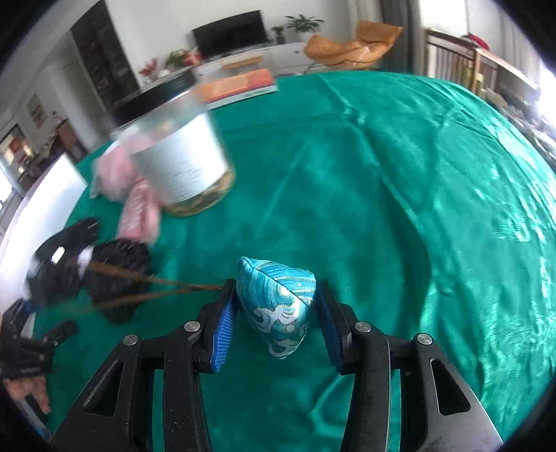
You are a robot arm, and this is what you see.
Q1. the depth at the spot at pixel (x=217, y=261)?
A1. Somewhere near 0.16 metres.

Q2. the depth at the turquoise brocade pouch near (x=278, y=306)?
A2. Somewhere near 0.09 metres.

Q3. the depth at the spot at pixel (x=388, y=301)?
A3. Somewhere near 0.11 metres.

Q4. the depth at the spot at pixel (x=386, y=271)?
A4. Somewhere near 0.12 metres.

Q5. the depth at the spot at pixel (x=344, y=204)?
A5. Somewhere near 0.16 metres.

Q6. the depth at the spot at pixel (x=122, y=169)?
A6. Somewhere near 0.19 metres.

